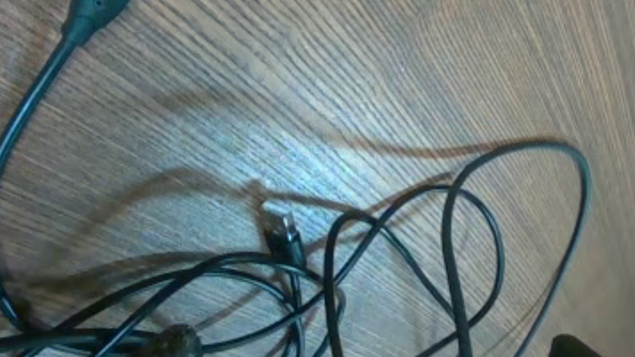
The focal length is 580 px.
lens-to-point at x=371, y=207 distance:
25 cm
lens-to-point at x=179, y=66 distance:
17 cm
lens-to-point at x=621, y=45 distance:
29 cm
lens-to-point at x=143, y=266 distance:
20 cm
lens-to-point at x=509, y=65 distance:
25 cm
lens-to-point at x=284, y=190 distance:
22 cm
direct distance the point at x=621, y=45–the point at x=509, y=65:
9 cm
